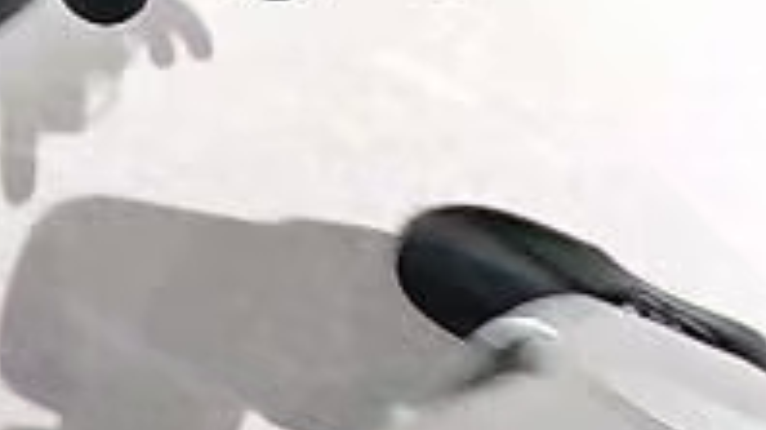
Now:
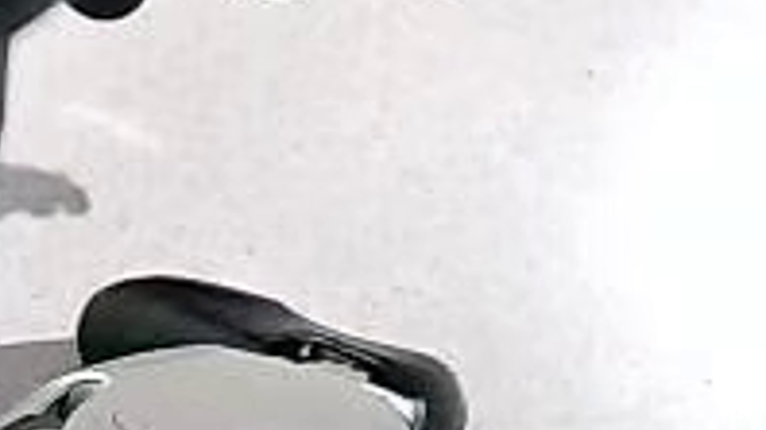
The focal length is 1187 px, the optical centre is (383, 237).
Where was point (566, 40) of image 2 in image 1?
out of view
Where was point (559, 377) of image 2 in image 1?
out of view
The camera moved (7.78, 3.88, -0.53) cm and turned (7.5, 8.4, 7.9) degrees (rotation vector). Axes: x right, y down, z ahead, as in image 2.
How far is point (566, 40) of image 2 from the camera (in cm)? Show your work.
Match in image 1: out of view, so can't triangulate
Depth by eye ≈ 63.4 cm
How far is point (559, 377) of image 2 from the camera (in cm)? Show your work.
Match in image 1: out of view, so can't triangulate
Depth by eye ≈ 62.6 cm
